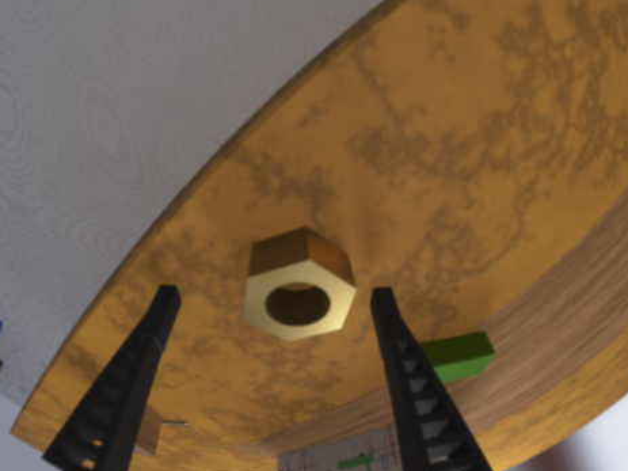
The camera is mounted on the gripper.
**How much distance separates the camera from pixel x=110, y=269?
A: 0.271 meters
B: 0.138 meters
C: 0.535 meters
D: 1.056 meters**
D

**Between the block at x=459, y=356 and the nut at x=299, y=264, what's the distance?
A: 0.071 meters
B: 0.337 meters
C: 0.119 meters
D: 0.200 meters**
C

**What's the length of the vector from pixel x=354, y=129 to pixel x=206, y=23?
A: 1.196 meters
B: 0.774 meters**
B

